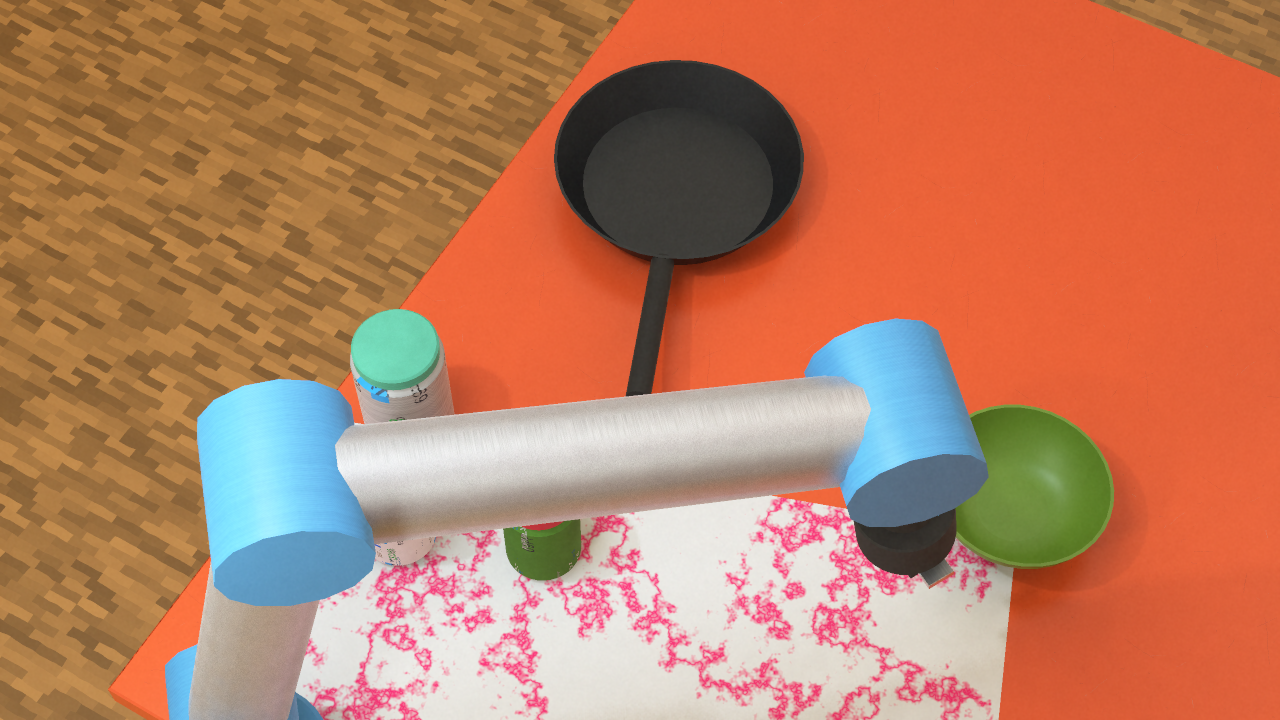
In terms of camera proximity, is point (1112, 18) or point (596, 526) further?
point (1112, 18)

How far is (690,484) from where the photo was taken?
3.860ft

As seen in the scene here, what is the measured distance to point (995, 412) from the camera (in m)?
1.636

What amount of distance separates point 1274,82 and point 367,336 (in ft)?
3.181

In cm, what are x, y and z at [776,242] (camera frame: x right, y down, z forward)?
(13.1, -11.3, 178.8)

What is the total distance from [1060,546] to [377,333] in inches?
24.12

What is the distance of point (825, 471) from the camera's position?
1.203 meters

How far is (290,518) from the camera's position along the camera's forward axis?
1.077 m

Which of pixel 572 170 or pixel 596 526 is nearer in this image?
pixel 596 526

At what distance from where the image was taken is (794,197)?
1.760 metres

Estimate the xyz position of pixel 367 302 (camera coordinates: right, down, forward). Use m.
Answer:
(-0.419, -0.088, 2.860)

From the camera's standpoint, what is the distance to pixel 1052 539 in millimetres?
1616

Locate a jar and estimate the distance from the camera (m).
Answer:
(400, 368), 1.556 m

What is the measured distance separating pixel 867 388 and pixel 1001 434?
0.473 meters

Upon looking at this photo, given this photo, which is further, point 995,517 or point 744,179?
point 744,179

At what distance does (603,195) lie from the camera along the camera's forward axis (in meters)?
1.811

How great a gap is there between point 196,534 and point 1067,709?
4.871ft

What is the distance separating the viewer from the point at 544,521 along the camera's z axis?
1.172m
